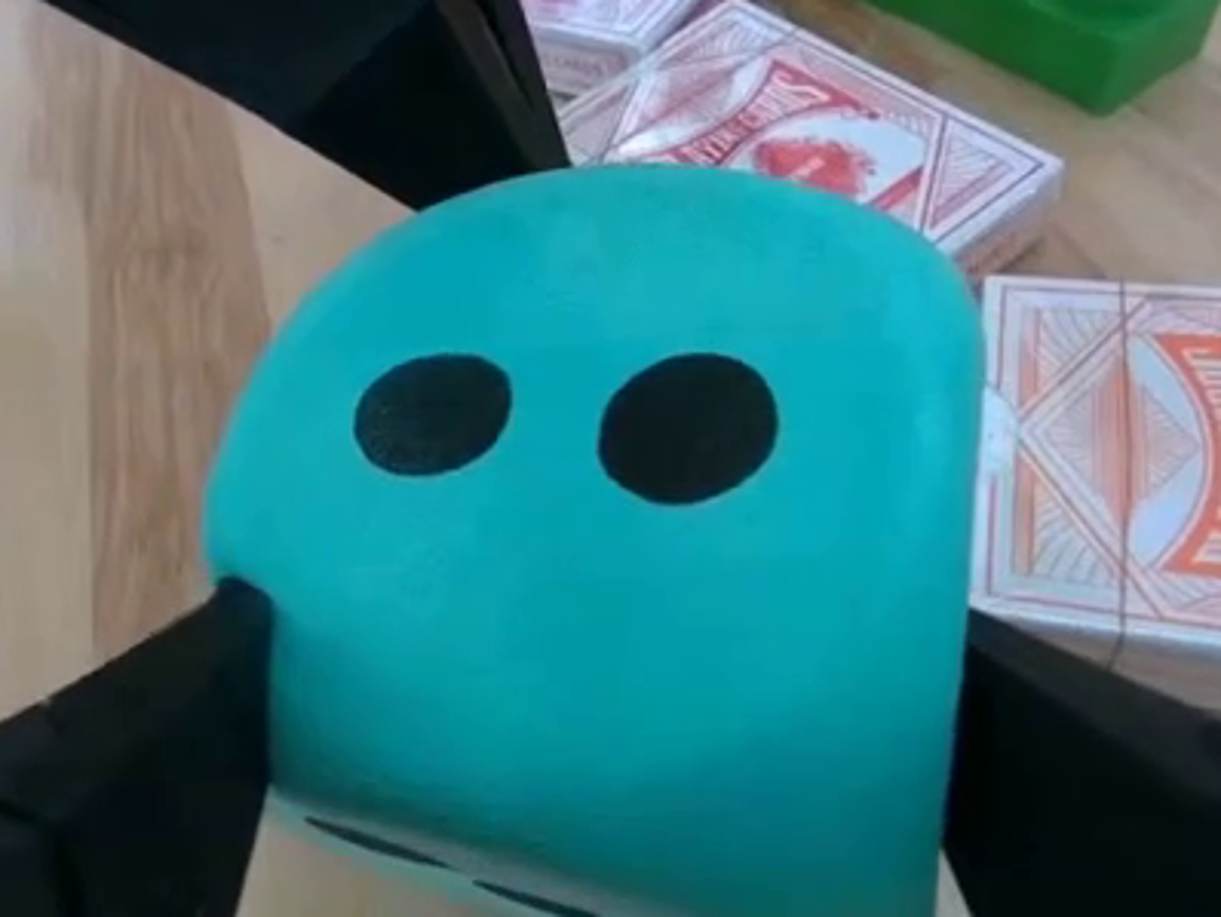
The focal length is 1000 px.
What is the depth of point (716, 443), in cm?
9.1
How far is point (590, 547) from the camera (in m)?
0.091
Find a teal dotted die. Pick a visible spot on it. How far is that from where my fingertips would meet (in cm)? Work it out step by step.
Where the fingertips would meet: at (595, 626), depth ≈ 10.9 cm
Teal dotted die: at (596, 476), depth ≈ 9.4 cm
Forward = object depth − fingertip depth = 9.4 − 10.9 = -1.5 cm
Right of the fingertips ≈ -0.1 cm
Down from the fingertips ≈ -1.7 cm
Total distance = √(forward² + right² + down²) = √((-1.5)² + (-0.1)² + (-1.7)²) = 2.3 cm
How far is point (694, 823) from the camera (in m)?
0.081
